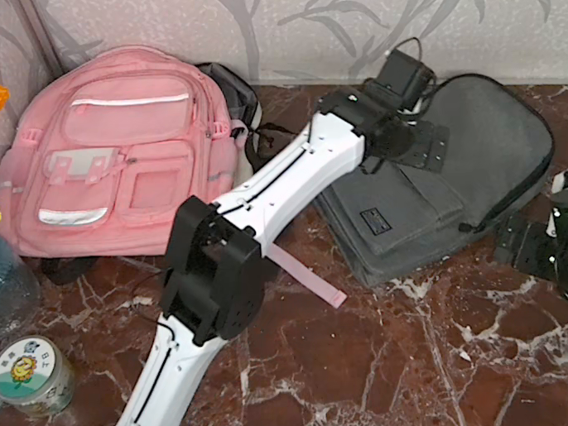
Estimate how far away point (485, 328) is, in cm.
91.2
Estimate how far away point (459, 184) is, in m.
1.03
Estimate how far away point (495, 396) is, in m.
0.85
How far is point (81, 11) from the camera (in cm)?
113.3
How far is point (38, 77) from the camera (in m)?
1.19
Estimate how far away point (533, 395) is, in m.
0.85
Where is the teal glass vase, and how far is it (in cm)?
(8, 287), 85.9 cm
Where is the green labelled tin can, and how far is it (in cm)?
(33, 373), 78.6 cm
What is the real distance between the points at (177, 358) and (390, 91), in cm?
38.2
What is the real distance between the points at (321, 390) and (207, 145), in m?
0.43
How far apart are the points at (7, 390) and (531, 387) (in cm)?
70.1
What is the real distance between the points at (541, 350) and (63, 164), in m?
0.81
